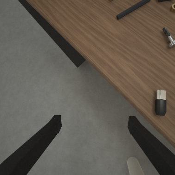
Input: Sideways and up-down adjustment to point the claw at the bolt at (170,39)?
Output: 12.5 centimeters right and 11.0 centimeters up to line up with the bolt at (170,39).
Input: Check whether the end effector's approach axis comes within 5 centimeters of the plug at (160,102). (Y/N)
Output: N.
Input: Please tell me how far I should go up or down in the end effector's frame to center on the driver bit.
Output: Estimate: 16.5 centimeters up.
